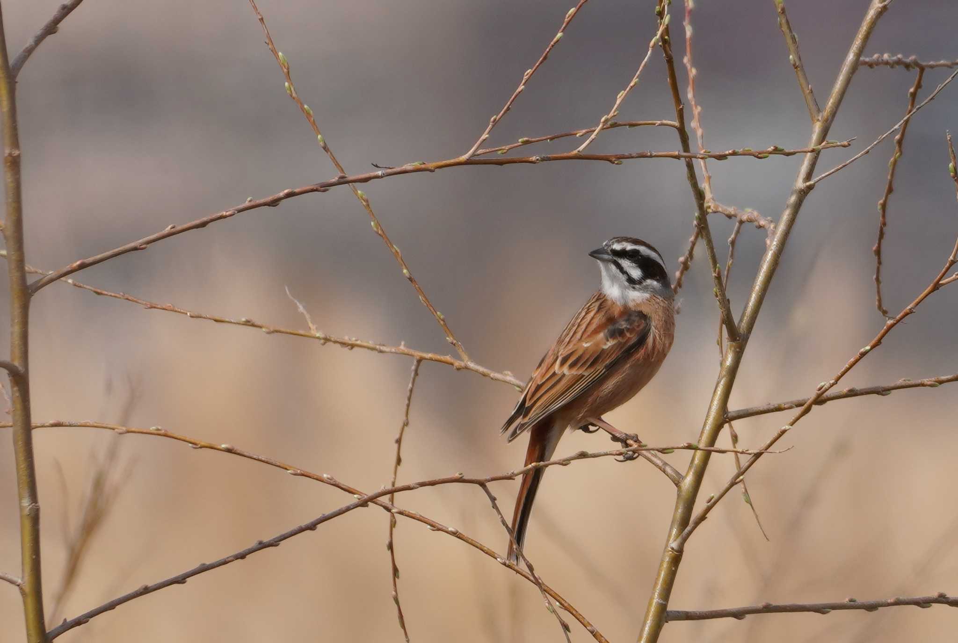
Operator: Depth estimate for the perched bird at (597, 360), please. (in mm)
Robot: 579
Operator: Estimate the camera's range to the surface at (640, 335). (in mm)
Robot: 588
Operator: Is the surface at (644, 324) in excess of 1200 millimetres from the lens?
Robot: No
